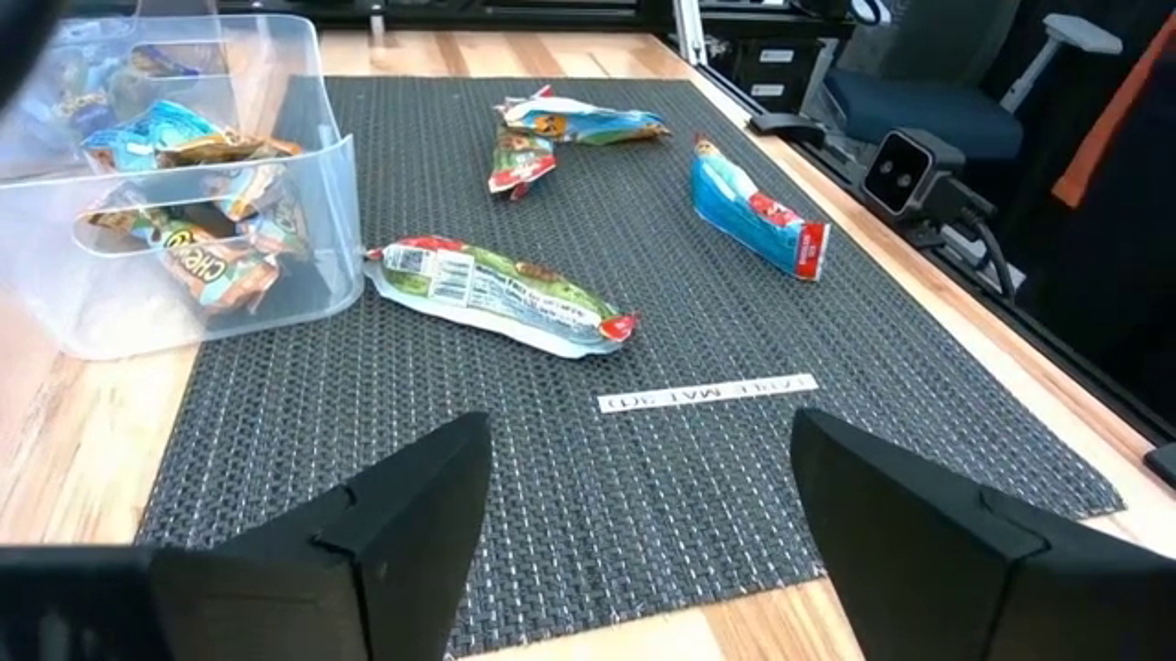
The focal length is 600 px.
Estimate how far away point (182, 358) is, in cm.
25.1
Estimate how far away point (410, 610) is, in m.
0.072
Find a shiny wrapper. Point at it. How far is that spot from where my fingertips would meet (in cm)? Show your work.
Where the fingertips would meet: at (647, 440), depth ≈ 11.0 cm
Shiny wrapper: at (557, 118), depth ≈ 42.1 cm
Ahead = object depth − fingertip depth = 42.1 − 11.0 = 31.1 cm
Right of the fingertips ≈ -3.5 cm
Down from the fingertips ≈ -17.3 cm
Distance = √(ahead² + right² + down²) = √(31.1² + (-3.5)² + (-17.3)²) = 35.8 cm
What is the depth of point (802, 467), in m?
0.102
